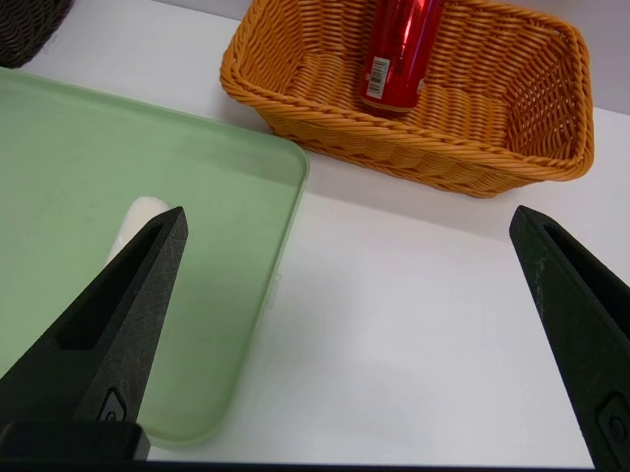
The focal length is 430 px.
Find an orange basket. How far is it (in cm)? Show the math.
Location: (412, 145)
Edge pixels: (232, 98), (592, 98)
Size in the image = 592 - 232 = 360 px
Physical size ≈ 29.0 cm
Depth = focal length × physical size / size in the image = 430 × 29.0 / 360 = 34.6 cm
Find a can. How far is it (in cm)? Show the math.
Location: (403, 52)
Edge pixels: (369, 44), (429, 59)
Size in the image = √((429 - 369)² + (59 - 44)²) = 62 px
Physical size ≈ 5.5 cm
Depth = focal length × physical size / size in the image = 430 × 5.5 / 62 = 38.1 cm
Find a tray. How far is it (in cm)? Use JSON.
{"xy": [19, 196], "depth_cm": 36.1}
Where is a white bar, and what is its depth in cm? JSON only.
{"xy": [140, 208], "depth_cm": 29.9}
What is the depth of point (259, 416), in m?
0.295
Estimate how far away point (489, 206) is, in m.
0.397
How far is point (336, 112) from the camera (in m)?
0.318
